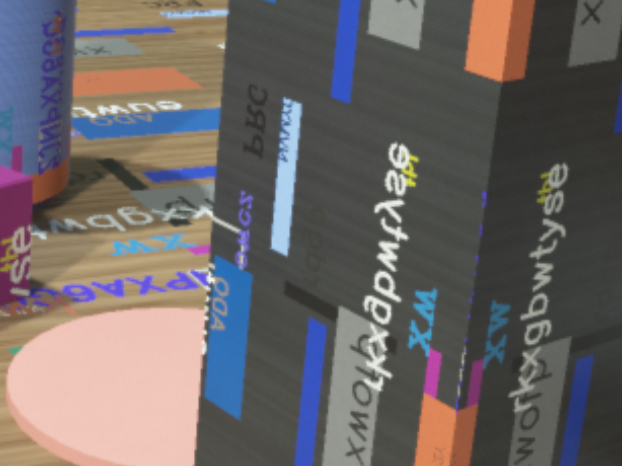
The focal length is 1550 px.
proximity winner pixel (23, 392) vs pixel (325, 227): pixel (325, 227)
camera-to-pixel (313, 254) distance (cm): 29.9
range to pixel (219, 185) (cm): 31.8
